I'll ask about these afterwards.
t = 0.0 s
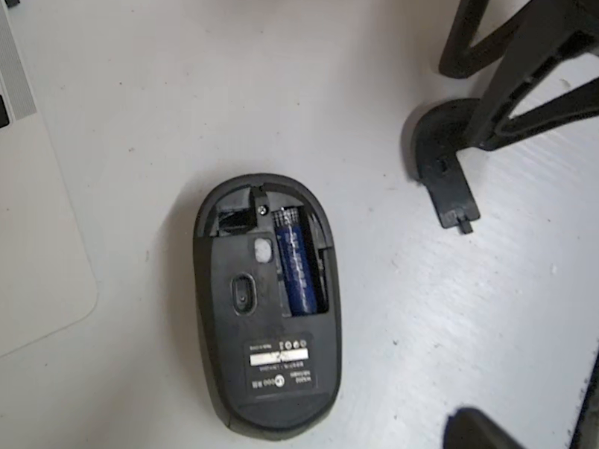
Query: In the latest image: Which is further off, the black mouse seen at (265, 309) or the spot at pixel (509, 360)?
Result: The spot at pixel (509, 360) is further.
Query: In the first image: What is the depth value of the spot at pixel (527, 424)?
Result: Around 24.0 centimeters.
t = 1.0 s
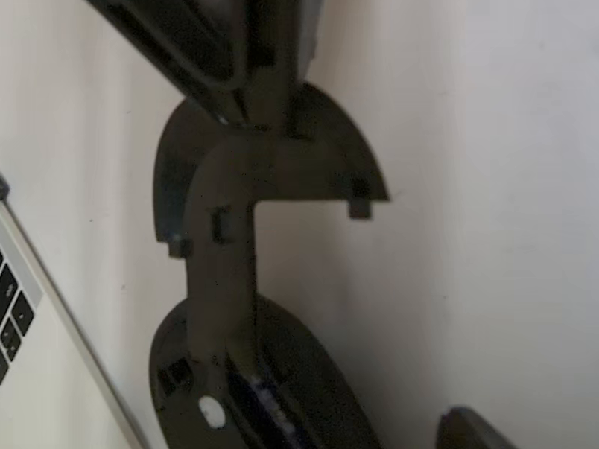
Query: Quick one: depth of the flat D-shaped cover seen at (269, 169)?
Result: Somewhere near 10.6 centimeters.
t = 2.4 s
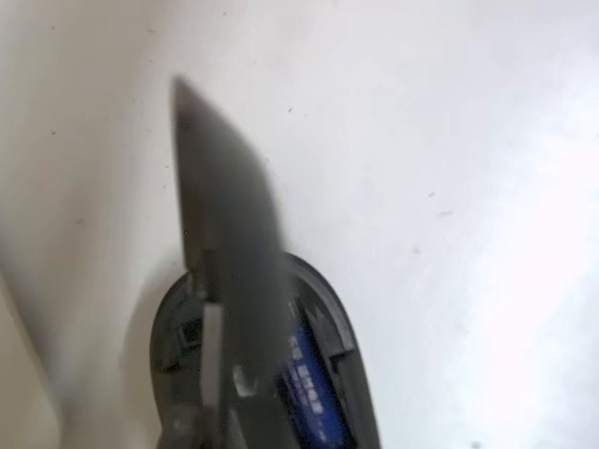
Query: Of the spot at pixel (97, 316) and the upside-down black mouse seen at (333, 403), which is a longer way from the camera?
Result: The spot at pixel (97, 316).
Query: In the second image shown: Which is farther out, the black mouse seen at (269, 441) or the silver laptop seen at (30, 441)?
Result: The silver laptop lies farther out.
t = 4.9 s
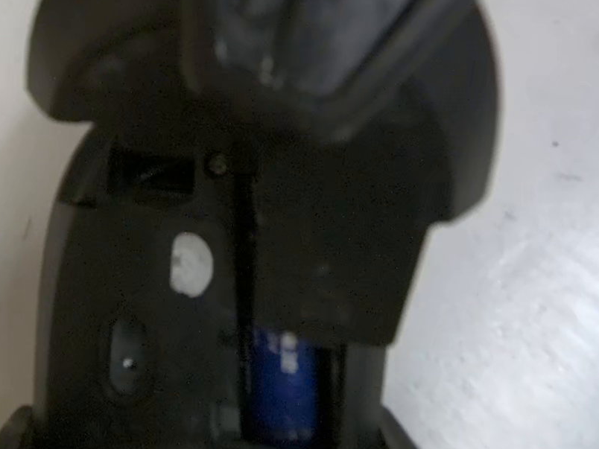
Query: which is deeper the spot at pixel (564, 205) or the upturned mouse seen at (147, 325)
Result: The spot at pixel (564, 205), by depth.
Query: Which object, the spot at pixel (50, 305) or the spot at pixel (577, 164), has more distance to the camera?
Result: The spot at pixel (577, 164) is the farther one.
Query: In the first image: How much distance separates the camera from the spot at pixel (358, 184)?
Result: That's 24.4 centimeters.
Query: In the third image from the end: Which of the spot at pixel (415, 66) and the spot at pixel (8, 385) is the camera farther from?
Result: The farther one is the spot at pixel (8, 385).
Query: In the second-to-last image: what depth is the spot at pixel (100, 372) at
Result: 17.2 centimeters from the camera.
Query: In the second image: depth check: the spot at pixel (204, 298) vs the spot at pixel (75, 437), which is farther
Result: It's the spot at pixel (75, 437).
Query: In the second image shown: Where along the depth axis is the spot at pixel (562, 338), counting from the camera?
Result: About 13.7 centimeters from the camera.
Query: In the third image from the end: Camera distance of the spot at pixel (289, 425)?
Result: The spot at pixel (289, 425) sits about 14.3 centimeters away.
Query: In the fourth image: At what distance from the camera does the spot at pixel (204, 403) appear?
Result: It's 7.2 centimeters away.
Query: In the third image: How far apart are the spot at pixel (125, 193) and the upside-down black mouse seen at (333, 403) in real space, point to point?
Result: 9.2 centimeters or so.
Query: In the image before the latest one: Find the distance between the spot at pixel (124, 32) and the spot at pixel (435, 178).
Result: That's roughly 11.8 centimeters.
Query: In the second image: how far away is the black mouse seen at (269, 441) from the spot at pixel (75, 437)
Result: I'd say 13.1 centimeters.
